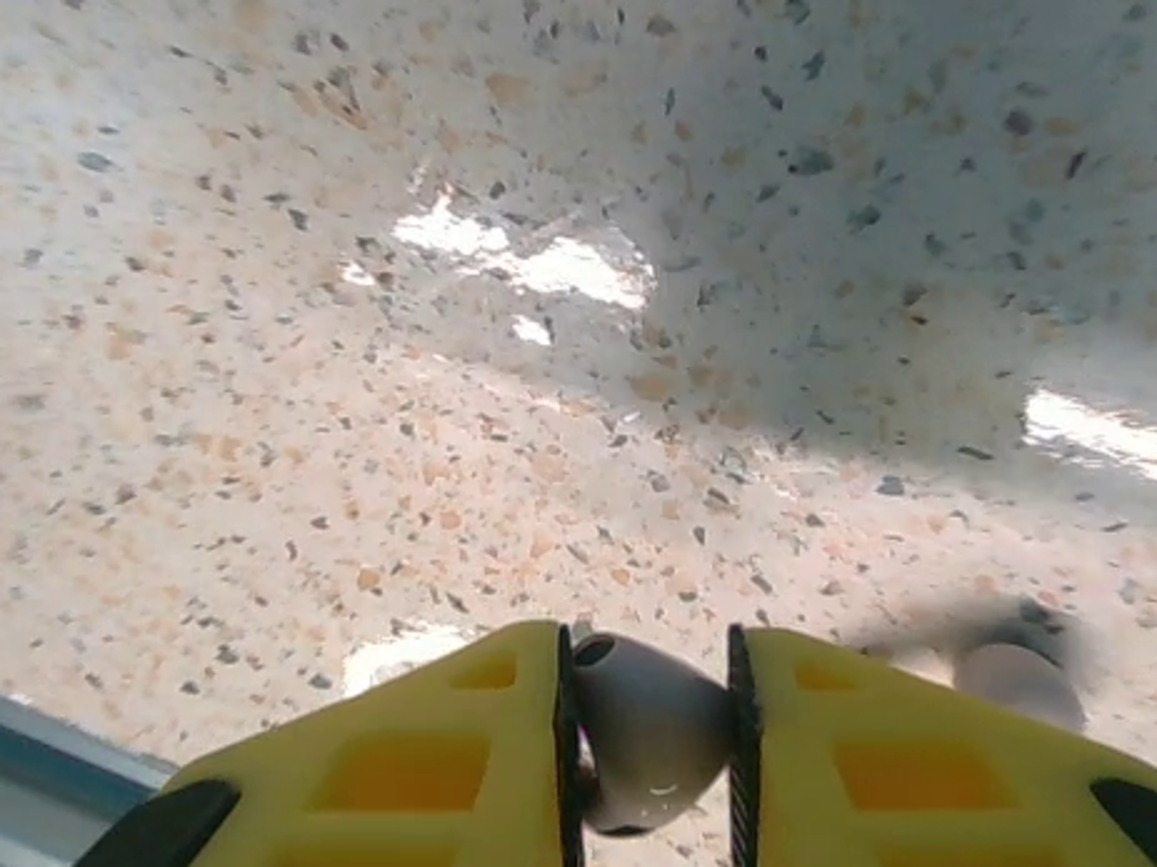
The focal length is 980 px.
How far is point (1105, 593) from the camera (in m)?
0.112
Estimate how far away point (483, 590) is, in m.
0.136
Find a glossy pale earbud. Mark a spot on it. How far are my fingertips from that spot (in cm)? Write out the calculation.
Where the fingertips would meet: pixel (657, 678), depth ≈ 9.3 cm
Glossy pale earbud: pixel (653, 718), depth ≈ 8.1 cm
Ahead = object depth - fingertip depth = 8.1 - 9.3 = -1.2 cm
Right of the fingertips ≈ -0.1 cm
Down from the fingertips ≈ -0.1 cm
Distance = √(ahead² + right² + down²) = √((-1.2)² + (-0.1)² + (-0.1)²) = 1.2 cm
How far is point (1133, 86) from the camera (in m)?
0.091
